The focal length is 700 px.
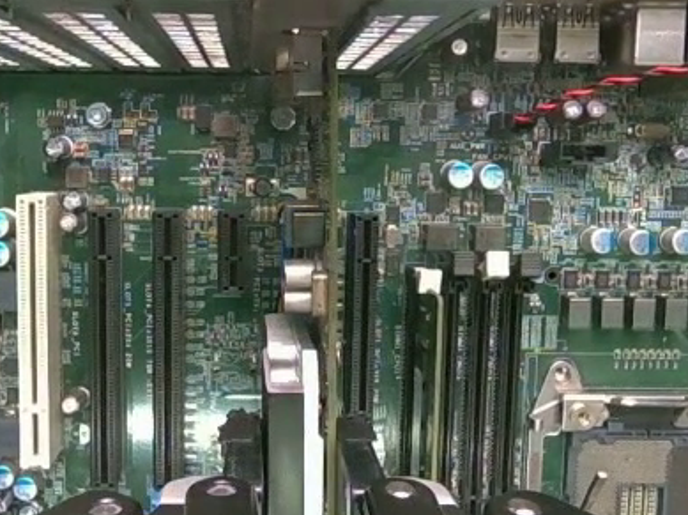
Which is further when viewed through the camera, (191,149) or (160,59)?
(191,149)

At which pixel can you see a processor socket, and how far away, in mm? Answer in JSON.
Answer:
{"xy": [649, 455], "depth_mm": 247}

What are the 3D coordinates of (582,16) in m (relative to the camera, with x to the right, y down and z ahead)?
(0.070, -0.071, 0.208)

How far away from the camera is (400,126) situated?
22.4 cm

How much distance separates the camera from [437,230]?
0.741ft

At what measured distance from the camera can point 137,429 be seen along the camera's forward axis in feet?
0.742

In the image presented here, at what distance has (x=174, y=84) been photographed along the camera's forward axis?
21.3 centimetres

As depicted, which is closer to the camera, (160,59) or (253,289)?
(160,59)

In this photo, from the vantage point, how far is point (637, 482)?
0.248m

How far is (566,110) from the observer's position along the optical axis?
0.714ft

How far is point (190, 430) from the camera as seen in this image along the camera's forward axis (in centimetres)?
22.9

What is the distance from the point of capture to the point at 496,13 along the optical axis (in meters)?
0.207

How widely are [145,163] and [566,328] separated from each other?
147 millimetres

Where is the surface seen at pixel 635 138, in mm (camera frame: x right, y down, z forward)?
(93, -38, 233)

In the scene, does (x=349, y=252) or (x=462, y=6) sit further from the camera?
(x=349, y=252)

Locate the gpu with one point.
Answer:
(290, 392)

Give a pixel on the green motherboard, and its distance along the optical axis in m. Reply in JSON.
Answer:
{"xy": [152, 146], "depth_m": 0.215}

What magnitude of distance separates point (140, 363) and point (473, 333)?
108mm

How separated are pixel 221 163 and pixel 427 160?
0.215 ft

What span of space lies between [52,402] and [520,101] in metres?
0.176
